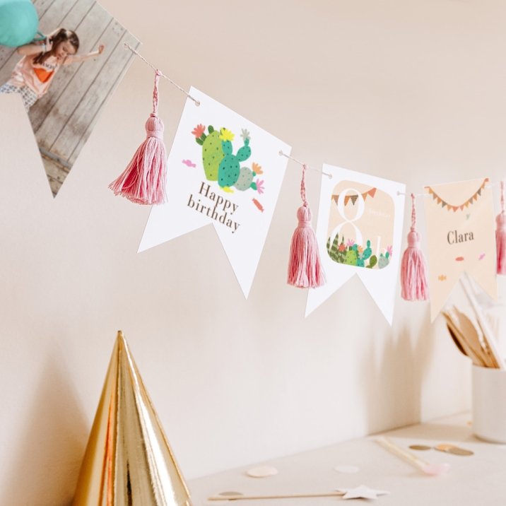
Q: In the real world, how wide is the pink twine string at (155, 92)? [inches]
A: Best guess: 0.2 in.
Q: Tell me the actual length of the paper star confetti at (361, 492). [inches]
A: It comes to about 2.0 in.
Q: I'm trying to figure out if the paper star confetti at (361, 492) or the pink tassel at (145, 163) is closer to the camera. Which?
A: The closer one is the pink tassel.
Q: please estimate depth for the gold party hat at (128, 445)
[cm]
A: Looks like 67.5 cm.
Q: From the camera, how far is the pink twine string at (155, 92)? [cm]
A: Maybe 70.3 cm.
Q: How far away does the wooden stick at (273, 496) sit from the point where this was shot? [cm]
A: It's about 76.8 cm away.
